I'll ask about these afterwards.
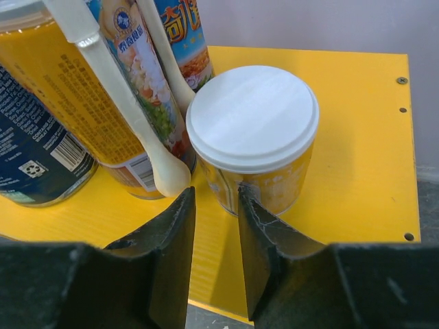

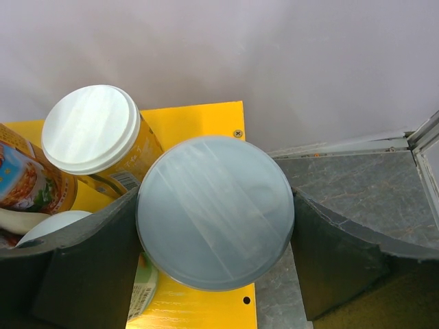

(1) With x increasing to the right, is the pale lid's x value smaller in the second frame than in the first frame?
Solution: yes
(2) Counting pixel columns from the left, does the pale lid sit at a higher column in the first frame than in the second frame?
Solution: yes
